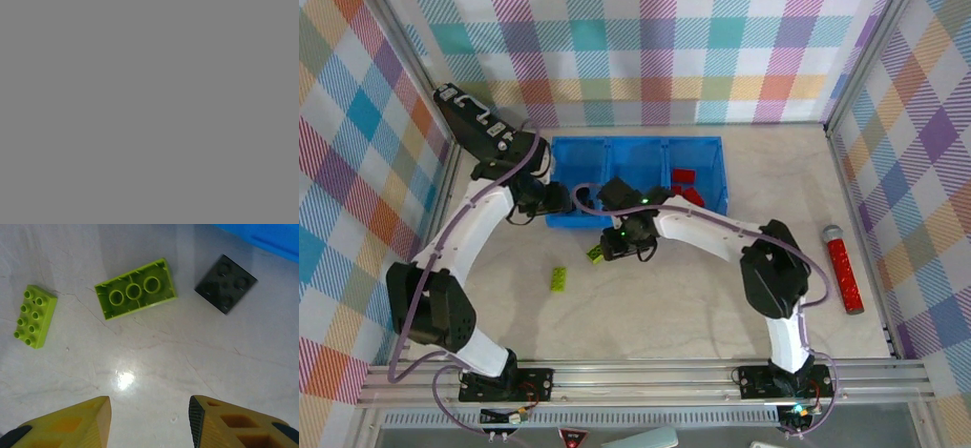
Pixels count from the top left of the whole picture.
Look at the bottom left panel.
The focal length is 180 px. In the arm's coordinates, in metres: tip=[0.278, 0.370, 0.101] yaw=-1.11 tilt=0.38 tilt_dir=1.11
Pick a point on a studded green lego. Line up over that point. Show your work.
Studded green lego: at (35, 316)
Where the gripper would land: (170, 359)
Offset right in the image ≈ -0.140 m
Offset up in the image ≈ 0.042 m
Image right, in the arm's axes = (cos(yaw), sin(yaw)) = (cos(-1.11), sin(-1.11)) = (0.445, -0.896)
Image up, in the arm's axes = (-sin(yaw), cos(yaw)) = (0.896, 0.445)
Move = offset right × image right + offset up × image up = -0.140 × (0.445, -0.896) + 0.042 × (0.896, 0.445) = (-0.025, 0.144) m
Goal = tip + move = (0.278, 0.370) + (-0.025, 0.144) = (0.253, 0.514) m
Length of the move = √((-0.025)² + 0.144²) = 0.146 m
Lined up to begin with (within 0.02 m)? 0.146 ≥ 0.02, so no
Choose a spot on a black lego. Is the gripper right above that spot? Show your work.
Black lego: at (225, 282)
Where the gripper would land: (170, 359)
Offset right in the image ≈ 0.043 m
Offset up in the image ≈ 0.066 m
Image right, in the arm's axes = (cos(yaw), sin(yaw)) = (cos(-1.11), sin(-1.11)) = (0.445, -0.896)
Image up, in the arm's axes = (-sin(yaw), cos(yaw)) = (0.896, 0.445)
Move = offset right × image right + offset up × image up = 0.043 × (0.445, -0.896) + 0.066 × (0.896, 0.445) = (0.078, -0.009) m
Goal = tip + move = (0.278, 0.370) + (0.078, -0.009) = (0.356, 0.361) m
Length of the move = √(0.078² + (-0.009)²) = 0.079 m
Lined up (within 0.02 m)? 0.079 ≥ 0.02, so no
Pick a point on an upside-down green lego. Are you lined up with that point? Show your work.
Upside-down green lego: at (136, 289)
Where the gripper would land: (170, 359)
Offset right in the image ≈ -0.027 m
Offset up in the image ≈ 0.065 m
Image right, in the arm's axes = (cos(yaw), sin(yaw)) = (cos(-1.11), sin(-1.11)) = (0.445, -0.896)
Image up, in the arm's axes = (-sin(yaw), cos(yaw)) = (0.896, 0.445)
Move = offset right × image right + offset up × image up = -0.027 × (0.445, -0.896) + 0.065 × (0.896, 0.445) = (0.046, 0.053) m
Goal = tip + move = (0.278, 0.370) + (0.046, 0.053) = (0.324, 0.423) m
Length of the move = √(0.046² + 0.053²) = 0.070 m
Lined up (within 0.02 m)? 0.070 ≥ 0.02, so no
